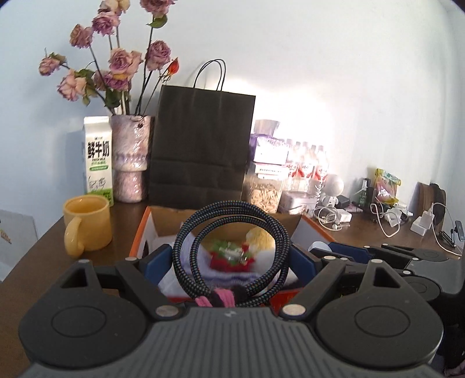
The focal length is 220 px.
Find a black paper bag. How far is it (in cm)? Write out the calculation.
Position in the image: (200, 129)
Edges: (152, 143), (247, 155)
Size in the image = √((247 - 152)² + (155 - 143)²) = 96 px
Physical size ≈ 25.1 cm
Depth = focal length × physical size / size in the image = 220 × 25.1 / 96 = 57.5 cm
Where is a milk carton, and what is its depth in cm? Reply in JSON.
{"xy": [97, 129], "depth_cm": 43.9}
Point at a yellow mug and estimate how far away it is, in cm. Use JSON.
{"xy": [87, 235], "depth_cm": 31.2}
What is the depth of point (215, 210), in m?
0.167
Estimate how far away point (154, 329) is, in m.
0.049
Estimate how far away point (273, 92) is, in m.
0.636
